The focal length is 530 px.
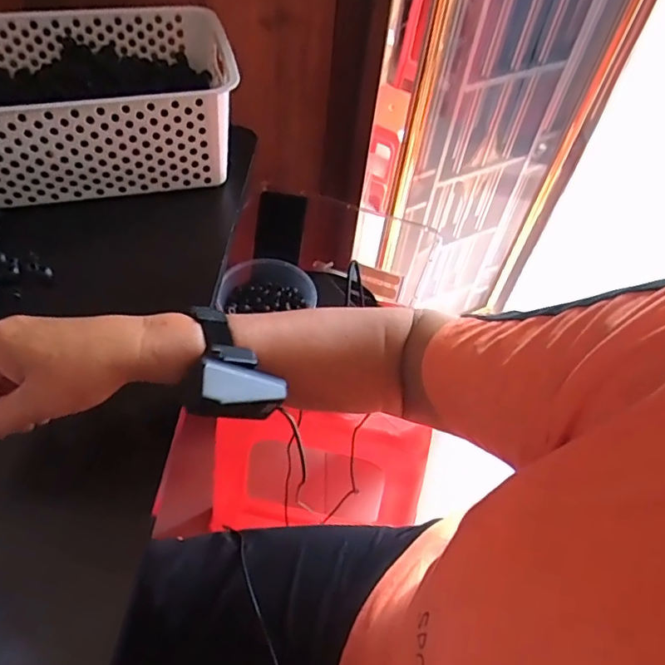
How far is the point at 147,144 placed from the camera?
1.712ft

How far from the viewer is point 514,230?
1.137 m

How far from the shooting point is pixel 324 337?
386mm

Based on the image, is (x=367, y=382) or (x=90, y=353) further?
(x=367, y=382)

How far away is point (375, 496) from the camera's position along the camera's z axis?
896 mm

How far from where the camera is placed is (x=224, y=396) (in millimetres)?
320

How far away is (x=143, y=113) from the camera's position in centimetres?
49.7

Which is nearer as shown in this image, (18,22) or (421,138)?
(18,22)

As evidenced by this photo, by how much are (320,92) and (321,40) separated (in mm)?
69

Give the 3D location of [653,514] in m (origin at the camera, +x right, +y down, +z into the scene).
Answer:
(0.121, 0.070, 0.205)

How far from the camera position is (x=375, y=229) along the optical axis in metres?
0.826

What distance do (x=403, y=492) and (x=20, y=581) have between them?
1.958ft

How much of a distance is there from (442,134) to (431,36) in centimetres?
16.3

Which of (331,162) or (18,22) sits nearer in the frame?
(18,22)

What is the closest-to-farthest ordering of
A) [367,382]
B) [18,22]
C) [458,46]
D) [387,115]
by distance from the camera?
[367,382], [18,22], [458,46], [387,115]

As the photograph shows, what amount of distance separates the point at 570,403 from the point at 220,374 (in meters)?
0.193

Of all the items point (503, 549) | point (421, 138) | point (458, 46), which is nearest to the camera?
point (503, 549)

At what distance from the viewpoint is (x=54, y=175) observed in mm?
518

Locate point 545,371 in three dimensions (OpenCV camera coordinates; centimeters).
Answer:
(10.5, 2.0, 27.1)

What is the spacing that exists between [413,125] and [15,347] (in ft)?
2.100

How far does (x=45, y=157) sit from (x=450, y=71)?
0.509 metres

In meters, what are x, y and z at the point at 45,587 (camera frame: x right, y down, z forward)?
(-0.252, 0.224, 0.439)

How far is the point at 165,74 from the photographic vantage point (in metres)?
0.615
